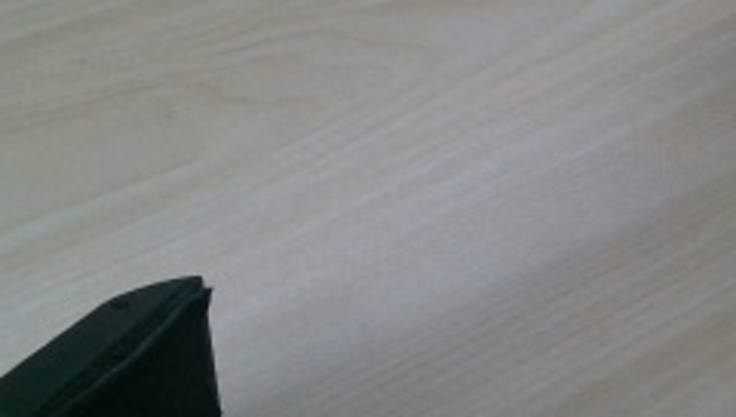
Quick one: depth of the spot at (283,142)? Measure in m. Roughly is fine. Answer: 0.18 meters
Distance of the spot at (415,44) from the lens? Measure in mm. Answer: 193 millimeters
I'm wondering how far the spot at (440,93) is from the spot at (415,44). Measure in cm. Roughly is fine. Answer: 2 centimeters
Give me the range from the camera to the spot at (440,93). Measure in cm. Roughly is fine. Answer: 18 centimeters
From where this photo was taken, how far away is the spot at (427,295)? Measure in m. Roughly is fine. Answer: 0.15 meters
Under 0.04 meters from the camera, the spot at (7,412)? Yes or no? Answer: no
